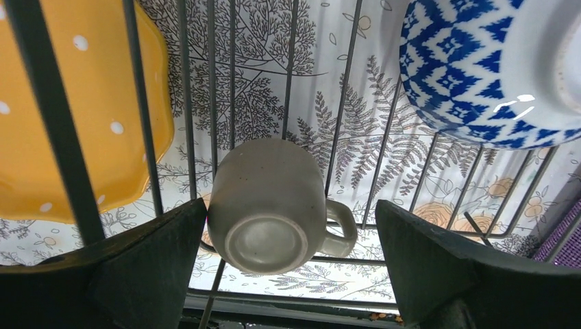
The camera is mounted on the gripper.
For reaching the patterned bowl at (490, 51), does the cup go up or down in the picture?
up
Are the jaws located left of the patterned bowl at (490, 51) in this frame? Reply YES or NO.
YES.
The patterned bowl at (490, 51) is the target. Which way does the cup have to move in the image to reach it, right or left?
right
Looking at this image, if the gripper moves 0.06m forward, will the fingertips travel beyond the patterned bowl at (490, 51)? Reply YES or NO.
YES.
